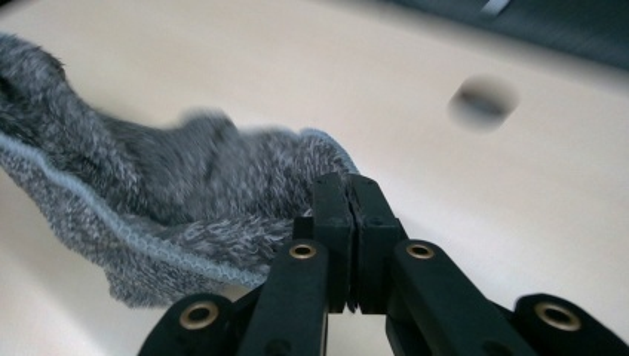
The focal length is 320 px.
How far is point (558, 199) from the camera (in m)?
0.243
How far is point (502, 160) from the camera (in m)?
0.263
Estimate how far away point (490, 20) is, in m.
0.366
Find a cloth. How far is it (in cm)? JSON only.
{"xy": [169, 200], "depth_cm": 22.3}
